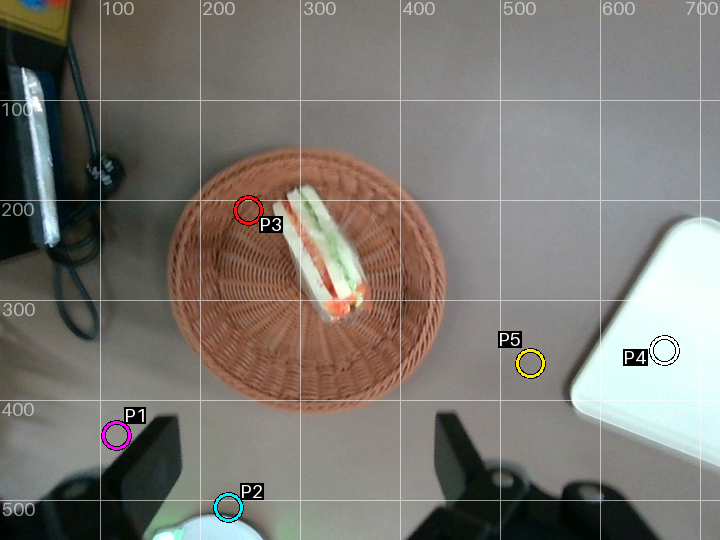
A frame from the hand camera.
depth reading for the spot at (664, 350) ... 0.519 meters
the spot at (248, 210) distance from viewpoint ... 0.478 meters
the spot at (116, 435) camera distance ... 0.584 meters
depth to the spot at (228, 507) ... 0.612 meters
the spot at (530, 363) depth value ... 0.533 meters
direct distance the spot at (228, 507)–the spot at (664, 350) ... 0.607 meters
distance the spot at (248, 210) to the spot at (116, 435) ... 0.369 meters
